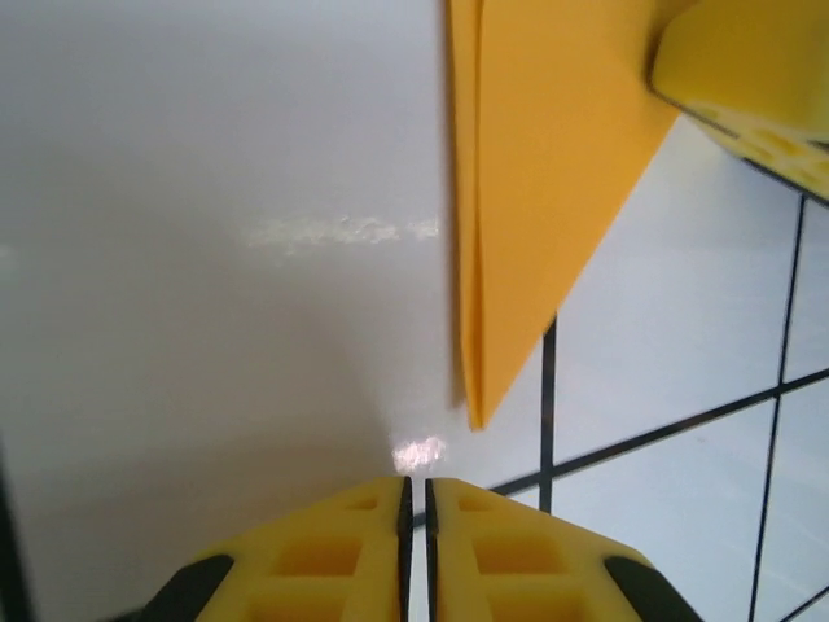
Input: Give me the depth of the orange-yellow paper sheet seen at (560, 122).
Output: about 104 millimetres
Input: Test item: indicate whether the orange-yellow paper sheet is located left or right of the gripper.
Output: right
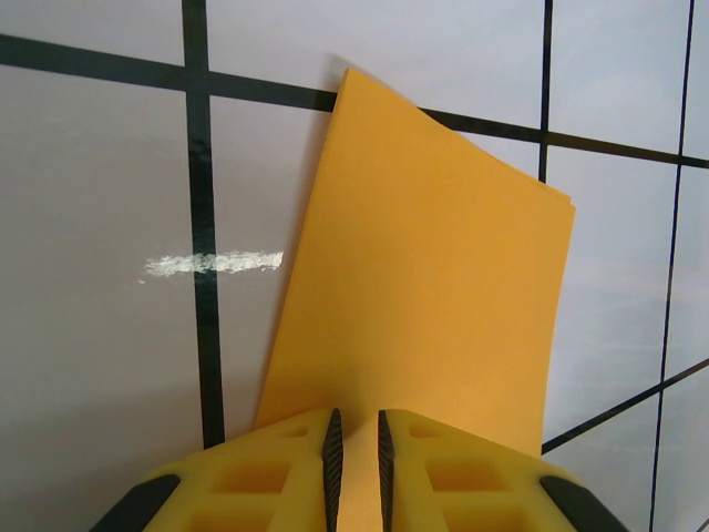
Input: Give me the depth of the orange-yellow paper sheet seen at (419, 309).
Output: about 106 millimetres
Input: Test item: indicate whether the orange-yellow paper sheet is located left or right of the gripper.
Output: right
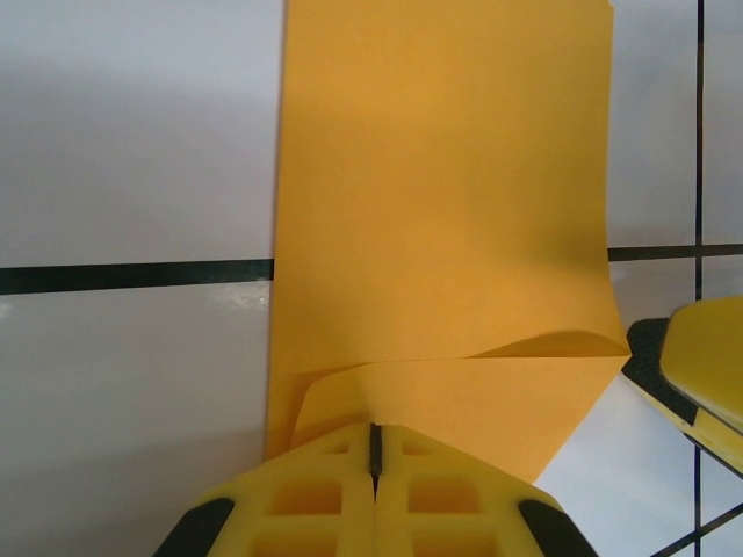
Input: Give me the depth of the orange-yellow paper sheet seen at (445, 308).
Output: about 105 millimetres
Input: Test item: indicate whether the orange-yellow paper sheet is located left or right of the gripper.
Output: right
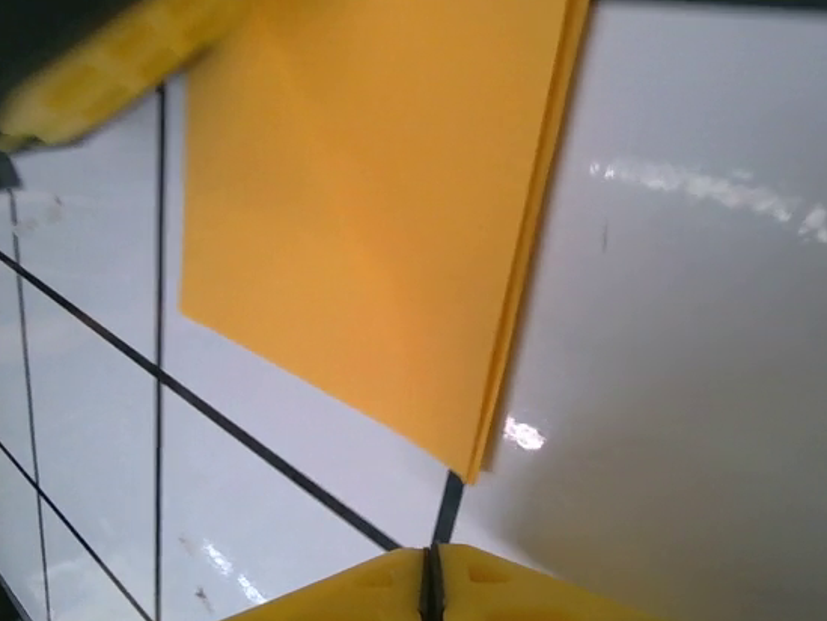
Input: Give me the depth of the orange-yellow paper sheet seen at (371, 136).
Output: about 102 millimetres
Input: Test item: indicate whether the orange-yellow paper sheet is located left or right of the gripper.
Output: left
